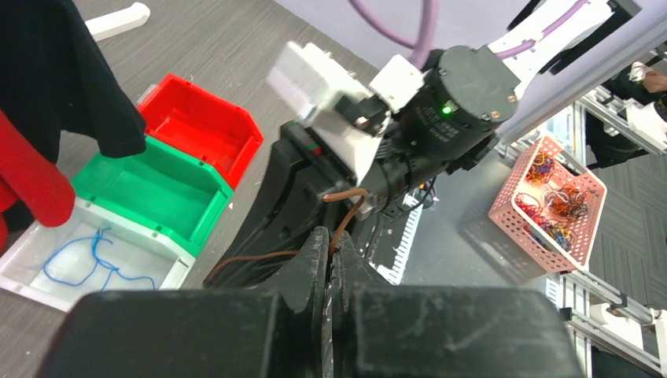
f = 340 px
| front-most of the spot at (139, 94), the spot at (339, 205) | the spot at (339, 205) |
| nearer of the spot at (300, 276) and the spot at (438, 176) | the spot at (300, 276) |
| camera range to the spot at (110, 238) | 485 millimetres |
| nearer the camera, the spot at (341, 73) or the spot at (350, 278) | the spot at (350, 278) |
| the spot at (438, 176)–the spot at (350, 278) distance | 729 millimetres |
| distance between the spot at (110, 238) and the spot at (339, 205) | 433 millimetres |
